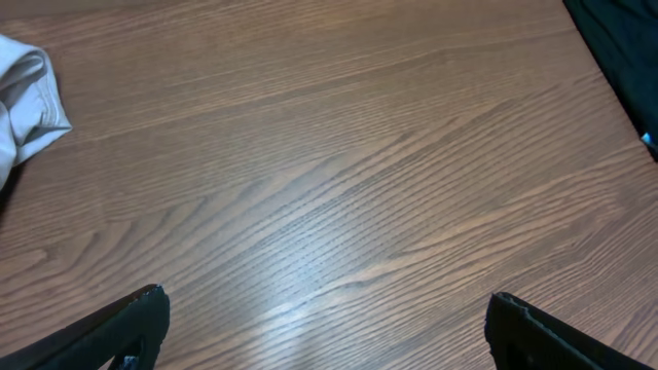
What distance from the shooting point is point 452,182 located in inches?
14.93

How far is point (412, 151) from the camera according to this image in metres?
0.385

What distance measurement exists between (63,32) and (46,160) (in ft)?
0.503

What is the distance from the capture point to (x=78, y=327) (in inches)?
2.63

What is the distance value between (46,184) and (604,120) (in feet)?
2.215

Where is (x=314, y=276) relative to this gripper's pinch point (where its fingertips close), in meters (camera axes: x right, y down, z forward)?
(-0.014, 0.050, 0.212)

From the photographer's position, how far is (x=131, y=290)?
273mm

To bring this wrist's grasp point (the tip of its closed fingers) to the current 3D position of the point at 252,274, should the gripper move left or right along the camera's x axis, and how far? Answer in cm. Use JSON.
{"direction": "left", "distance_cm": 6.8}

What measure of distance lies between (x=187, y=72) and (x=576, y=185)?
48.5cm

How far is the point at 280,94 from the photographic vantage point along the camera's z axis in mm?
378

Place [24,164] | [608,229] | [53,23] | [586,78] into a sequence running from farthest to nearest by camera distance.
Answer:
[586,78], [608,229], [53,23], [24,164]

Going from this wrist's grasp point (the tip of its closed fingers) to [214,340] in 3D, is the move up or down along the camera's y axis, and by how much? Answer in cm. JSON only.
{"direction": "down", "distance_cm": 9.3}

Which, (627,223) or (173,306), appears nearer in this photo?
(173,306)

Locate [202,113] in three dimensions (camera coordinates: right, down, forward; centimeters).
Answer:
(-13.4, -7.6, 34.8)

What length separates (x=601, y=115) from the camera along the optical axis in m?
0.478

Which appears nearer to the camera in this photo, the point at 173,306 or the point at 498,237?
the point at 173,306

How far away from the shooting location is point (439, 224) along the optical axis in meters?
0.355

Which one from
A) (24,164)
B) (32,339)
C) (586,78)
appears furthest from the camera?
(586,78)

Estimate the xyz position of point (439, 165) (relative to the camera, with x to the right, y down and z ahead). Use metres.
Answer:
(0.126, -0.023, 0.384)

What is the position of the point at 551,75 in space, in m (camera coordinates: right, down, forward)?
(0.328, -0.163, 0.490)

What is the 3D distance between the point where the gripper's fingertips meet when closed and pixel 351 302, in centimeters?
22.3

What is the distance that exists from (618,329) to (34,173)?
1.945 ft

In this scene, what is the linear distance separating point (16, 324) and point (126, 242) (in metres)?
0.090

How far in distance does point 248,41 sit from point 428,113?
23.5 centimetres

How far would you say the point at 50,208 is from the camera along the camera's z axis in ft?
0.931

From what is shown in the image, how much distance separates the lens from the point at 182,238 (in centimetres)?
29.7

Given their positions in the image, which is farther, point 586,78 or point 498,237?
point 586,78
